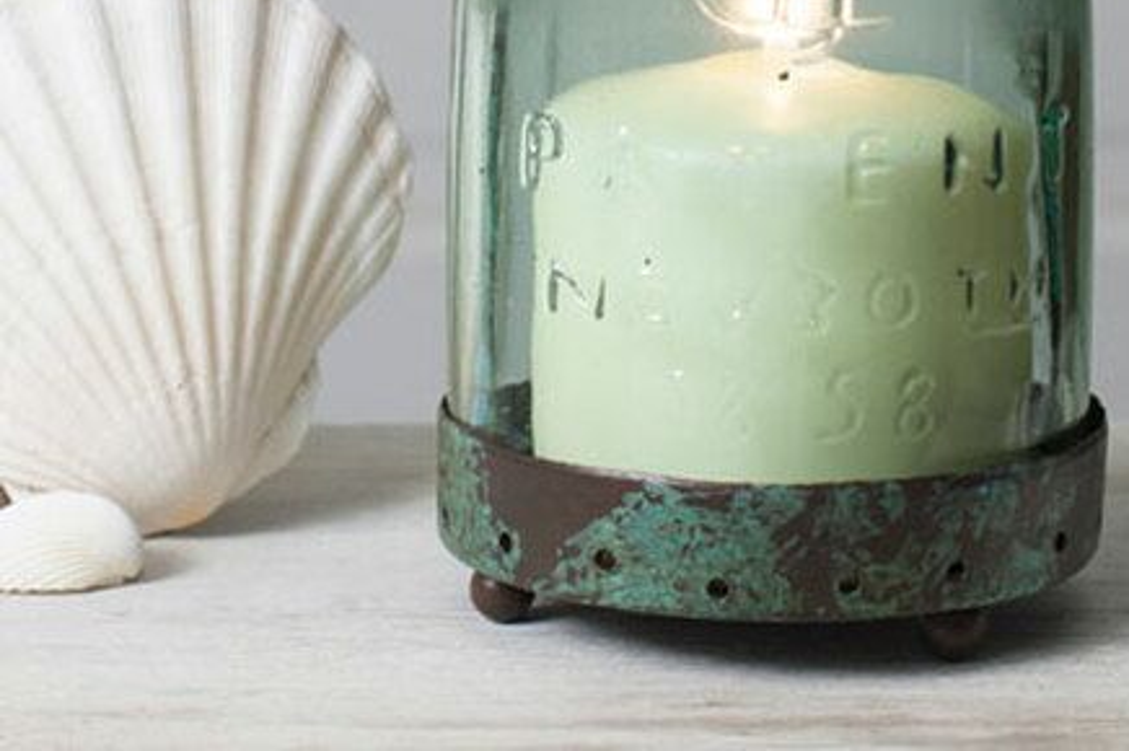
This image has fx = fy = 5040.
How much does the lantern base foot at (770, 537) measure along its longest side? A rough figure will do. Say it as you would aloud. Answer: Ten centimetres
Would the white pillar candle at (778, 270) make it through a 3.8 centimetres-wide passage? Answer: No
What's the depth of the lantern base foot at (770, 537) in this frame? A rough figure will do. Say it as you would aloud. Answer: Seventy-six centimetres
